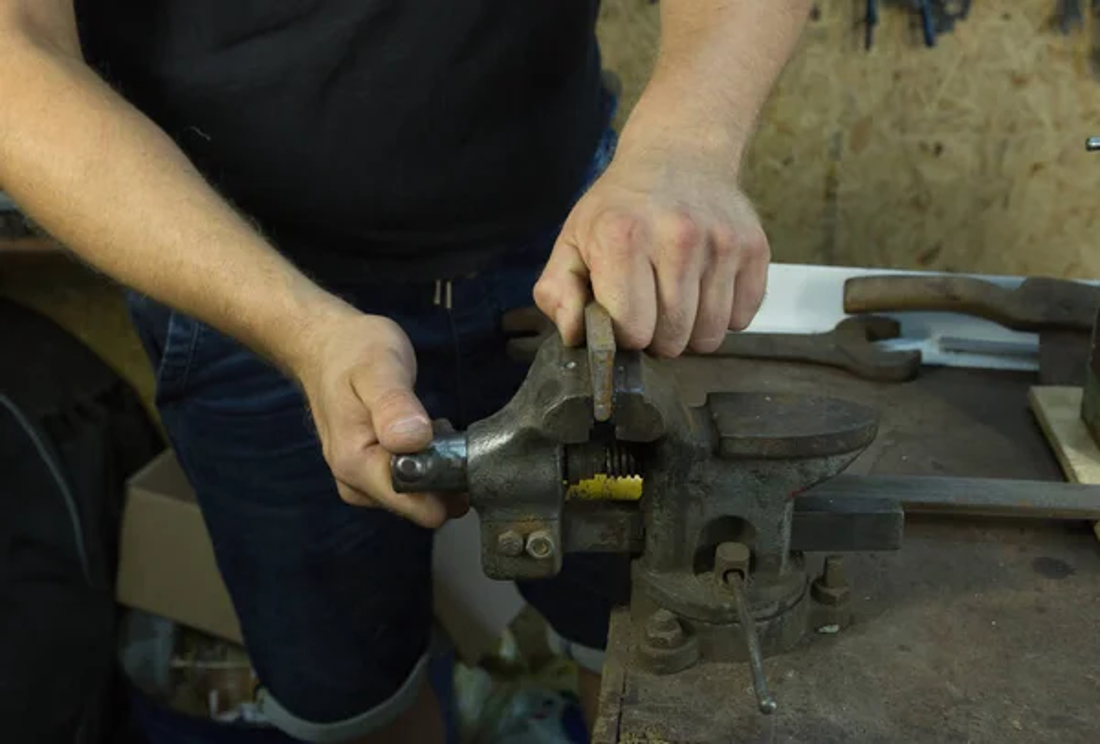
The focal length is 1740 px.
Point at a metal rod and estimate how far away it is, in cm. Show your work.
Location: (752, 649)
Edges: (736, 576), (769, 713)
Size in the image = √((769 - 736)² + (713 - 576)²) = 141 px
Actual size ≈ 7.3 cm
Distance = focal length · actual size / size in the image = 1740 · 7.3 / 141 = 90.1 cm
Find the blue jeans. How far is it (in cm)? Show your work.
Location: (325, 545)
Edges: (336, 284), (351, 735)
Size in the image = √((351 - 336)² + (735 - 284)²) = 451 px
Actual size ≈ 33.2 cm
Distance = focal length · actual size / size in the image = 1740 · 33.2 / 451 = 128.1 cm
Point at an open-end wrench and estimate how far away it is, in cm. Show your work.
Location: (770, 345)
Edges: (503, 327), (917, 352)
Size in the image = √((917 - 503)² + (352 - 327)²) = 415 px
Actual size ≈ 30.8 cm
Distance = focal length · actual size / size in the image = 1740 · 30.8 / 415 = 129.1 cm
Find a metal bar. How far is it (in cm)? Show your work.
Location: (803, 532)
Edges: (561, 528), (902, 525)
Size in the image = √((902 - 561)² + (528 - 525)²) = 341 px
Actual size ≈ 19.3 cm
Distance = focal length · actual size / size in the image = 1740 · 19.3 / 341 = 98.5 cm
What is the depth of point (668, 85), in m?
1.077
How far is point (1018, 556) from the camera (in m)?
1.056
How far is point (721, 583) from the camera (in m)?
0.973
